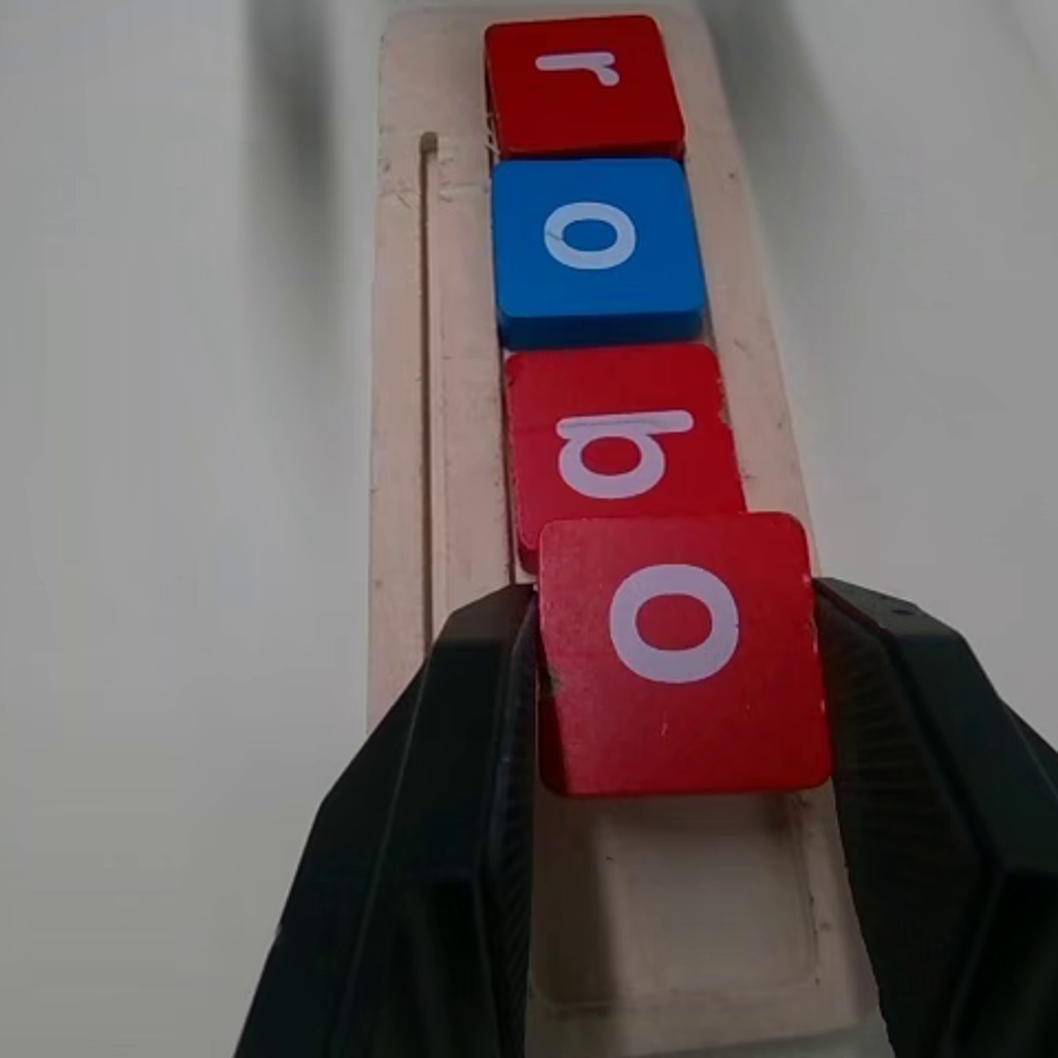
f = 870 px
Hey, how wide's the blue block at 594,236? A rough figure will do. The blue block at 594,236: about 3 cm.
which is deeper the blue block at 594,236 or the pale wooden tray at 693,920 My answer is the blue block.
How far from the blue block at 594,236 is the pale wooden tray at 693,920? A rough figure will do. Best guess: 10 cm.
